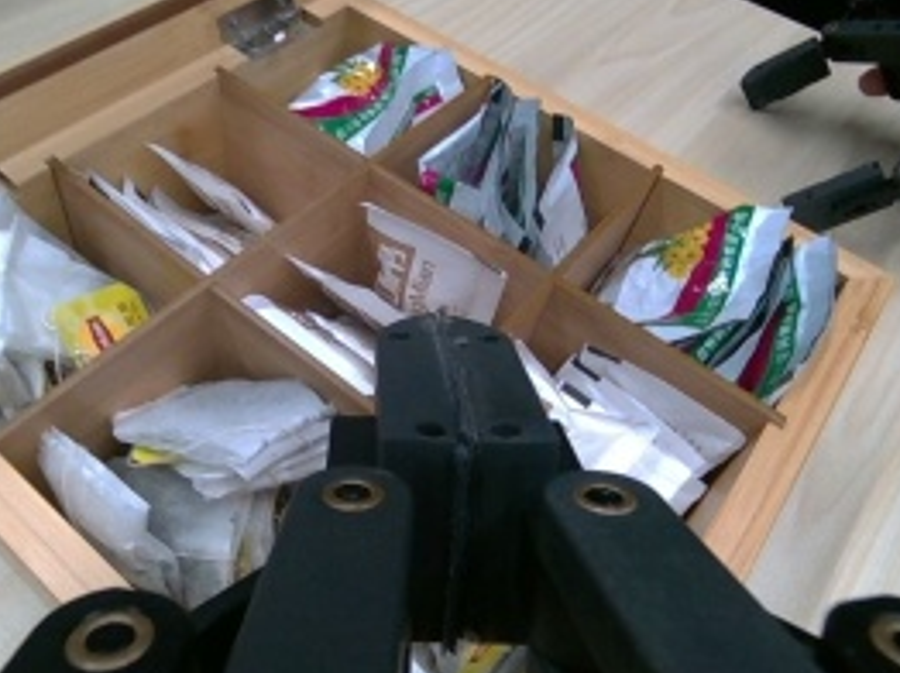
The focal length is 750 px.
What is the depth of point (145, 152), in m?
0.253
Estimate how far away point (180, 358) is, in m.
0.210
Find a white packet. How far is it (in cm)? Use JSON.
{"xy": [104, 506], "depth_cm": 16.6}
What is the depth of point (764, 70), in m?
0.393
